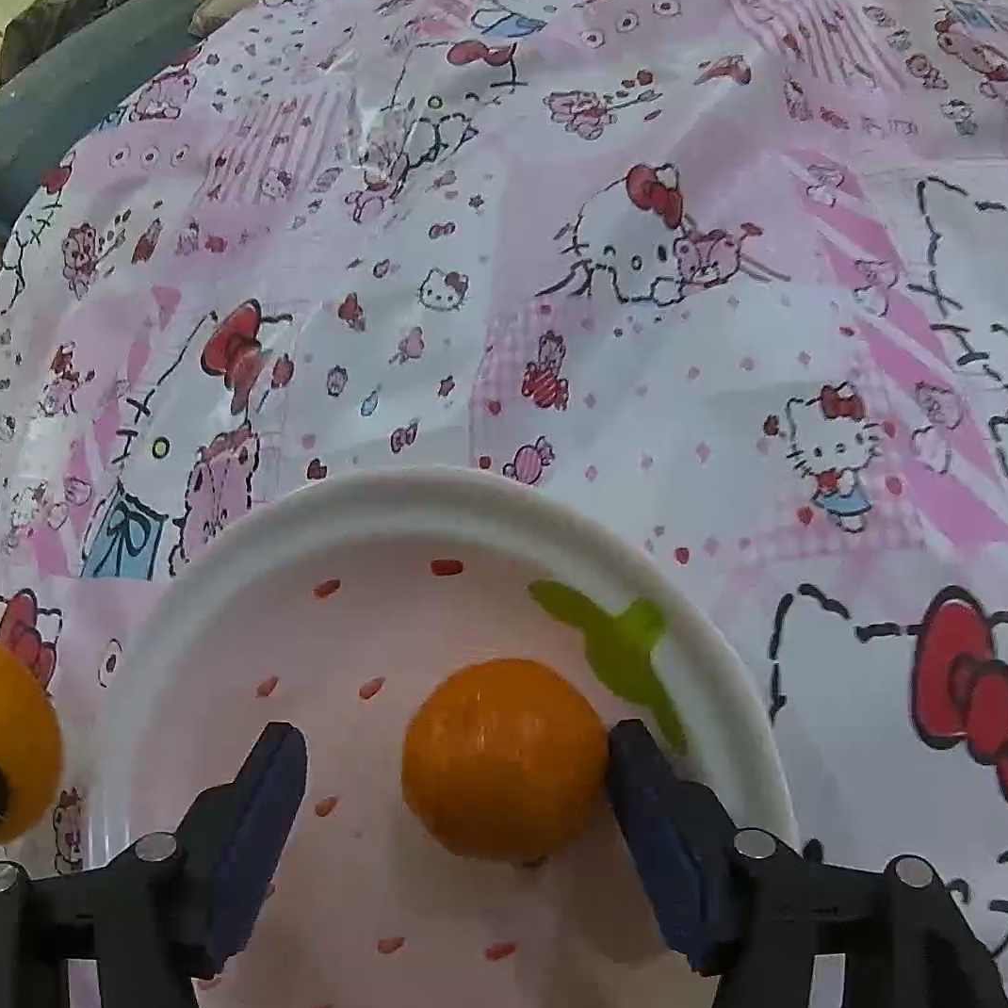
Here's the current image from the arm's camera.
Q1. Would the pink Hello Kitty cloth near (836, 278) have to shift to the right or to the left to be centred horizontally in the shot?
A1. left

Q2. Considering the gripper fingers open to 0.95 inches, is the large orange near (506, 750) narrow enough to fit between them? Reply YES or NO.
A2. NO

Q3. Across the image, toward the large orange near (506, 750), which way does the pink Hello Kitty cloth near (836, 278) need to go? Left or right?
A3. left

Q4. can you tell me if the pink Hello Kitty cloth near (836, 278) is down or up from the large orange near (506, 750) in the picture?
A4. up

